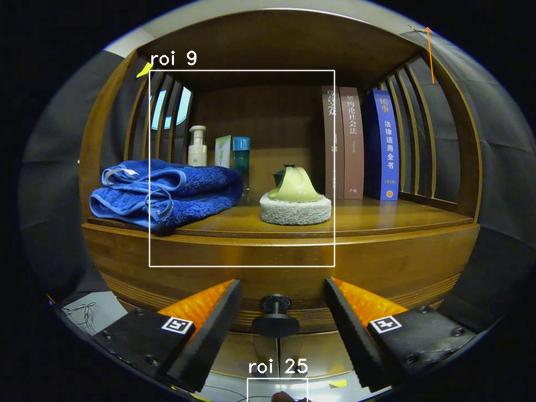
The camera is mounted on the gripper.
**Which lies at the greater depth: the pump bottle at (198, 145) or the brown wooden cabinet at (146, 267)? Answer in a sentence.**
In terms of distance to the camera, between the pump bottle at (198, 145) and the brown wooden cabinet at (146, 267) the larger belongs to the pump bottle.

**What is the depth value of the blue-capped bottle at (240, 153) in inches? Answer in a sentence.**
The picture puts the blue-capped bottle at (240, 153) at a depth of 14.6 inches.

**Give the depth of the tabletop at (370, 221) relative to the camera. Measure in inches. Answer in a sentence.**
The tabletop at (370, 221) has a depth from the camera of 6.3 inches.

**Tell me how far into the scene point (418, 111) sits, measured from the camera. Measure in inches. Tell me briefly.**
The depth of point (418, 111) is 8.8 inches.

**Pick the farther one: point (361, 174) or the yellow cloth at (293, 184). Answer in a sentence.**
Of point (361, 174) and the yellow cloth at (293, 184), the more remote from the camera is point (361, 174).

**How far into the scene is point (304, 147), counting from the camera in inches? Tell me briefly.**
Along the camera's viewing axis, point (304, 147) is 17.9 inches out.

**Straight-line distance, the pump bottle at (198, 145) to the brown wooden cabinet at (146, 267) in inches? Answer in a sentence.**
The segment joining the pump bottle at (198, 145) and the brown wooden cabinet at (146, 267) has a length of 12.6 inches.

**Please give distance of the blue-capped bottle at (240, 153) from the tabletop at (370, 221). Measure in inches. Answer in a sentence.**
The Euclidean distance from the blue-capped bottle at (240, 153) to the tabletop at (370, 221) measures 11.7 inches.

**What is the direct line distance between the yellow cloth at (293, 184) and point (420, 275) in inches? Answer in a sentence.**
Point (420, 275) lies at a distance from the yellow cloth at (293, 184) of about 6.7 inches.

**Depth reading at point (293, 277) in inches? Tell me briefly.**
In camera coordinates, point (293, 277) has a depth of 5.0 inches.

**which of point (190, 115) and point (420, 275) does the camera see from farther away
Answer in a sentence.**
Comparing point (420, 275) and point (190, 115), the more distant object is point (190, 115).

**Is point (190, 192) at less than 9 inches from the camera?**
Yes.

